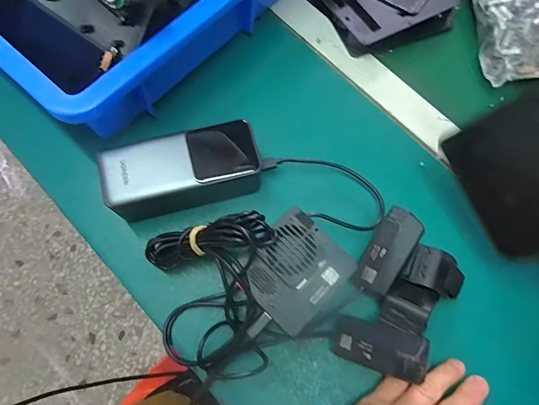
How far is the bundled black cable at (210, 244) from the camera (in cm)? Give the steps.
Endpoints: (146, 258), (269, 225)
Real size ~ 10.0 cm
Size in the image = sqrt((269 - 146)**2 + (258 - 225)**2) = 127 px
Focal length ~ 370 px
Depth = focal length * real size / size in the image = 370 * 10.0 / 127 = 29.1 cm
